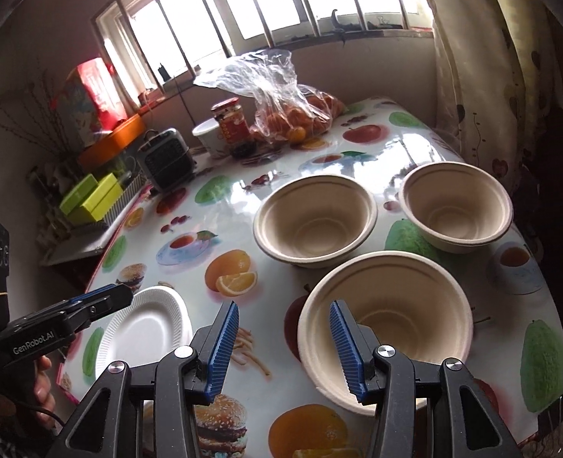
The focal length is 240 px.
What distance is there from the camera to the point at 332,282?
7.41 inches

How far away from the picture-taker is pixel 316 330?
0.168 meters

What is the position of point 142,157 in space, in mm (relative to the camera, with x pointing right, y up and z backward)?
(-313, 168, -455)

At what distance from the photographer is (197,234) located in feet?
1.209

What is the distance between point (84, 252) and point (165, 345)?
554 millimetres

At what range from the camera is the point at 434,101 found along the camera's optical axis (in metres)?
0.566

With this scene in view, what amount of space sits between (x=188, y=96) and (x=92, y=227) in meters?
0.535

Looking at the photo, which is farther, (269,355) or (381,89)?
(381,89)

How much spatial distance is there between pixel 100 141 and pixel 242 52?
0.559 meters

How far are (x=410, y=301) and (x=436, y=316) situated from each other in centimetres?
3.0

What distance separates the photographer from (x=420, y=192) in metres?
0.242

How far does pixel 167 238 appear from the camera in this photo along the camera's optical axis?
15.45 inches

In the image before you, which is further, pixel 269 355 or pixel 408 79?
pixel 408 79

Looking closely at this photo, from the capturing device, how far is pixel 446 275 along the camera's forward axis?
0.491 ft

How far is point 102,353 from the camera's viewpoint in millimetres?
228

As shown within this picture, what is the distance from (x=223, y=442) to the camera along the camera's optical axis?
5.62 inches

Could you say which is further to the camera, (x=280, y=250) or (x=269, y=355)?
(x=280, y=250)

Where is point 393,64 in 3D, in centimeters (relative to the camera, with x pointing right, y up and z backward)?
(33.0, 49.7, -52.6)

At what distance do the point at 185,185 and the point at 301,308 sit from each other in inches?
16.91

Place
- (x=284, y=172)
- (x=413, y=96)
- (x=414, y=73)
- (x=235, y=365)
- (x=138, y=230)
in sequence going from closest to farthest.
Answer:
(x=235, y=365) < (x=284, y=172) < (x=138, y=230) < (x=414, y=73) < (x=413, y=96)

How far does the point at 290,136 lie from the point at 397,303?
40.0 cm

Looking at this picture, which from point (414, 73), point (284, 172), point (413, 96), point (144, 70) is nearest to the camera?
point (284, 172)

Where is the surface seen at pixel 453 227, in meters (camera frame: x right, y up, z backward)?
(0.197, 0.005, -0.222)
